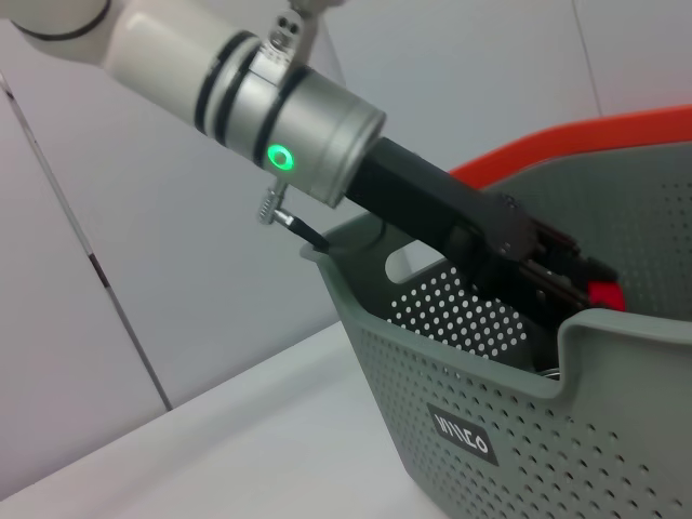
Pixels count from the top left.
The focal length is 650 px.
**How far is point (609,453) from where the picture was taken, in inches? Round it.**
It's about 10 inches away.

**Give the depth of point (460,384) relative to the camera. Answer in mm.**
Depth: 322 millimetres.

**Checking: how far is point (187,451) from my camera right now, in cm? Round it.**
Close to 70 centimetres.

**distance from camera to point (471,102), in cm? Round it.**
The depth is 67 centimetres.

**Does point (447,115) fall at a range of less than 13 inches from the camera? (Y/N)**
N.

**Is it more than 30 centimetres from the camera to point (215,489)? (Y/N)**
Y.

